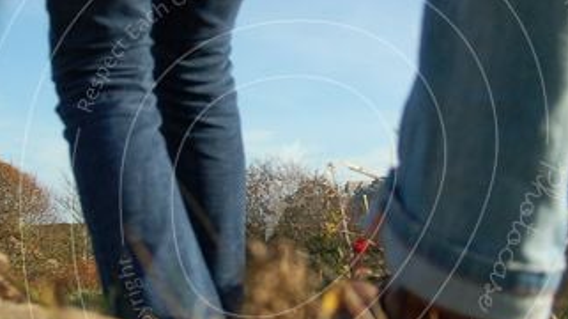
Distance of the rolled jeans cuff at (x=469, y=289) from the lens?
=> 178.0 cm
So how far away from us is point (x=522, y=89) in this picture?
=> 177.6 cm
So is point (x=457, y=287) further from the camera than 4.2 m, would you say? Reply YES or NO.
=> NO
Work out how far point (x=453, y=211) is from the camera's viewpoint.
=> 179.1 cm
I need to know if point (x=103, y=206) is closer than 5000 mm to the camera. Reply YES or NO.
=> YES
